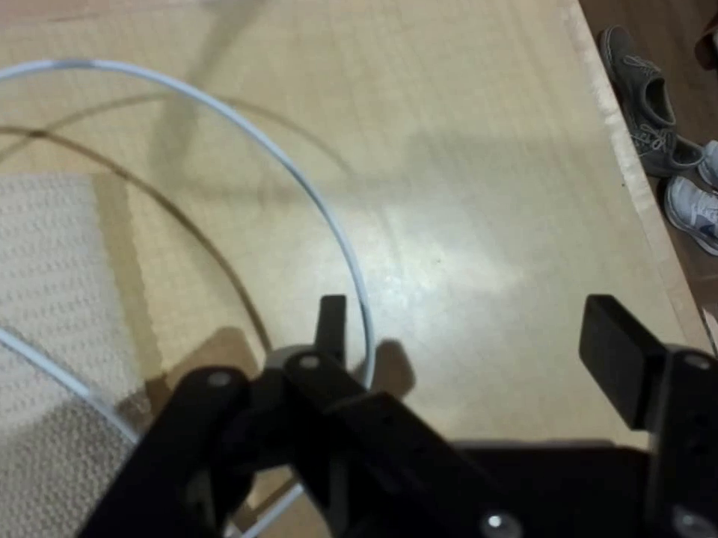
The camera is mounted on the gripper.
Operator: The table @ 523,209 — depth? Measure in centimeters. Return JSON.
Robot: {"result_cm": 24.8}
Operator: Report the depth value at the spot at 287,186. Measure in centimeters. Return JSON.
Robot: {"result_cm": 21.5}
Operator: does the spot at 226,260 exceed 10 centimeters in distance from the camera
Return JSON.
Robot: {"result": true}
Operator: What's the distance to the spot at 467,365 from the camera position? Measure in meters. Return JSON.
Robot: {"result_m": 0.228}
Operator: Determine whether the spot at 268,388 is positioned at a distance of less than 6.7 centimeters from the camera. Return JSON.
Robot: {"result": false}
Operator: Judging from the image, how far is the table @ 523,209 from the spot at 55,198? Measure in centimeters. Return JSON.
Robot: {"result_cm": 18.6}
